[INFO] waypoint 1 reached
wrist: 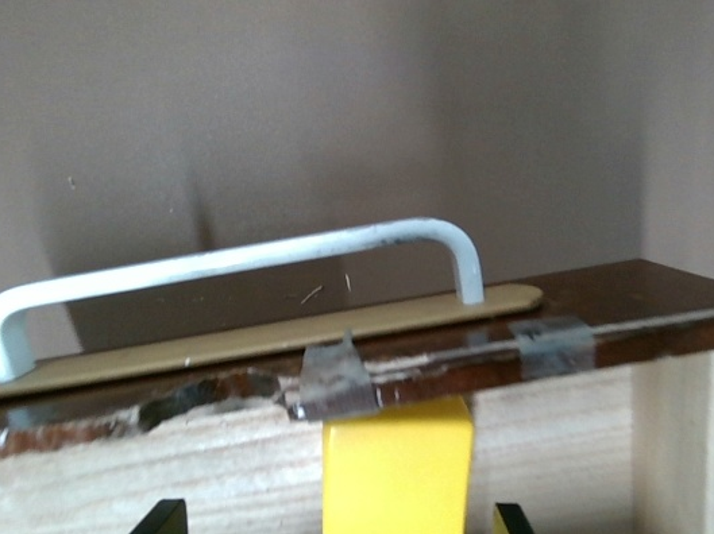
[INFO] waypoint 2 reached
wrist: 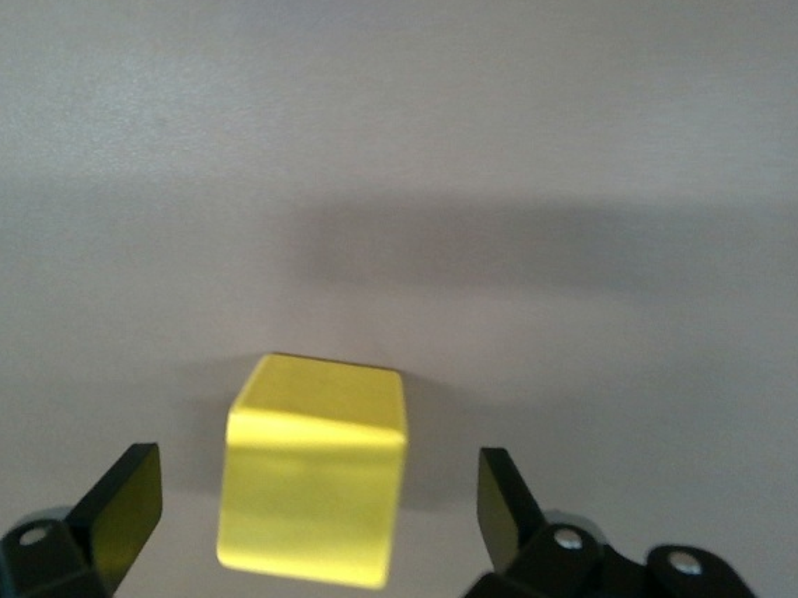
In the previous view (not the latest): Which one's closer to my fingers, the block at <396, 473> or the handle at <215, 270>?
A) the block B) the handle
A

